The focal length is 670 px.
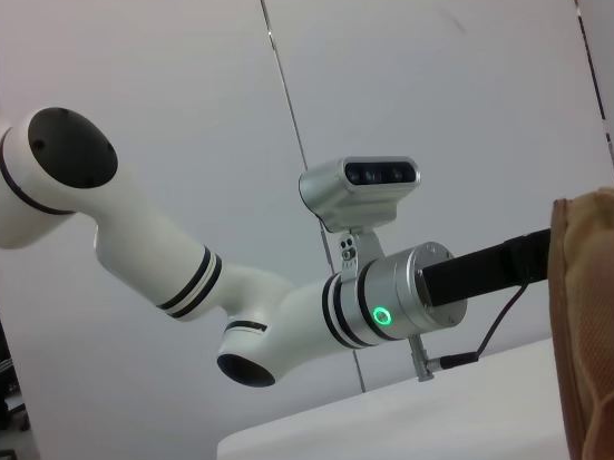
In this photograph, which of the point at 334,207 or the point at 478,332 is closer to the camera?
the point at 334,207

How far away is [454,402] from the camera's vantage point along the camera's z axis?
0.782 metres

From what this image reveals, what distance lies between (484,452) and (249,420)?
34.3 centimetres

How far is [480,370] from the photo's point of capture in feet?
2.842

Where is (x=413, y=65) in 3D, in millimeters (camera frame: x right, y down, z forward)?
(138, -212, 868)

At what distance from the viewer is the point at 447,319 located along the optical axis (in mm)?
467

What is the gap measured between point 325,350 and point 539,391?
1.091ft

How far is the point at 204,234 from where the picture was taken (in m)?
0.851

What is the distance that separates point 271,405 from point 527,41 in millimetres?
581

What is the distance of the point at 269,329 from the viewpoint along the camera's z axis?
1.871ft

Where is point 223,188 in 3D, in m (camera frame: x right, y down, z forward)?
(-0.105, -0.052, 0.850)

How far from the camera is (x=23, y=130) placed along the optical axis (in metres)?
0.484

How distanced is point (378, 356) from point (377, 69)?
37.4 cm

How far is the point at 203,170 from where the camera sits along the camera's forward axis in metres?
0.847

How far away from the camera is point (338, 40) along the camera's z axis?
857 mm

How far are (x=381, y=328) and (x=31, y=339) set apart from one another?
1.756 ft

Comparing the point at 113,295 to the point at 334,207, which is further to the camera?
the point at 113,295

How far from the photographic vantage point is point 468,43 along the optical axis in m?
0.873

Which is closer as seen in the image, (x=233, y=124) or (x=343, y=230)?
(x=343, y=230)

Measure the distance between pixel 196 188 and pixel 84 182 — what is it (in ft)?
1.151

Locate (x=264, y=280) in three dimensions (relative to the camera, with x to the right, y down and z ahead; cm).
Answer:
(-3.7, 4.4, 59.5)
